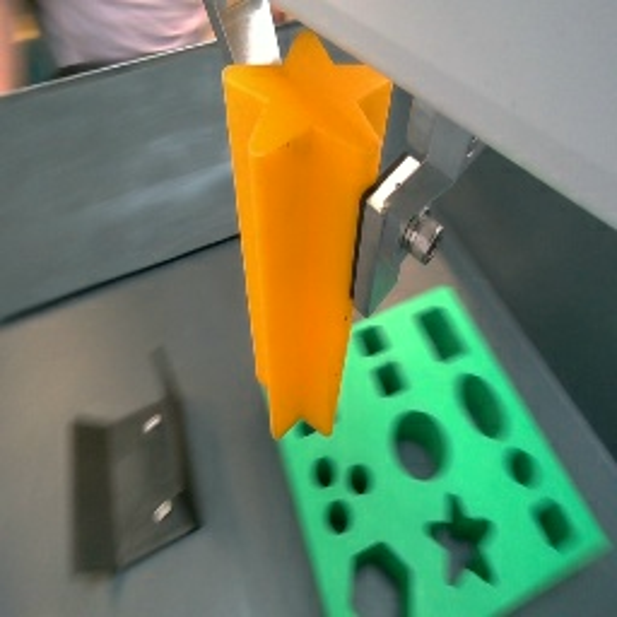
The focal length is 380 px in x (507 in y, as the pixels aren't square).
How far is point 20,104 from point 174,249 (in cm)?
23.4

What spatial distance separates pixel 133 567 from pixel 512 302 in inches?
19.02

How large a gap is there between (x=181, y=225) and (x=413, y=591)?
44.1cm

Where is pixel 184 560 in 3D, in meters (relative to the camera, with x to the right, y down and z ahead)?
(-0.111, 0.180, 0.354)

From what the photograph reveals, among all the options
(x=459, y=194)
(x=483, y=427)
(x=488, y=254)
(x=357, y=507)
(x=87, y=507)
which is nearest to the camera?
(x=357, y=507)

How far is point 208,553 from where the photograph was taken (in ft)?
1.171

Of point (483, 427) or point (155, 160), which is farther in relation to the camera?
point (155, 160)

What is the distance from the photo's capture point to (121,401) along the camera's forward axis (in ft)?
1.433

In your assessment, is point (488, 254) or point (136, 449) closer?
point (136, 449)

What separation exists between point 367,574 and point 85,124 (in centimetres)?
53.6

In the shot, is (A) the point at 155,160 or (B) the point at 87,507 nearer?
(B) the point at 87,507

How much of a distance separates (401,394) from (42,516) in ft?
1.227

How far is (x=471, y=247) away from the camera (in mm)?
526

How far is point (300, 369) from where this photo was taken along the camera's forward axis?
19.5cm

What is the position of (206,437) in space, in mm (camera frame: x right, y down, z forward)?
(-105, 107, 413)

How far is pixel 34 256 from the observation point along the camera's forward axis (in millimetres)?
496

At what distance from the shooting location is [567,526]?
1.045 ft

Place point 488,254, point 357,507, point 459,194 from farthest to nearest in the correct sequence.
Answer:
point 459,194, point 488,254, point 357,507

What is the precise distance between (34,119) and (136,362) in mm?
280

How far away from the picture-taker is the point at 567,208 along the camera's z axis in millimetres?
402

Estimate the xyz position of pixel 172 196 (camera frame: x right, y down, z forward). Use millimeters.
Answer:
(-184, -120, 535)

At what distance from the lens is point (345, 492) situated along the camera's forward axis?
13.07 inches

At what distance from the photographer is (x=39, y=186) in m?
0.494
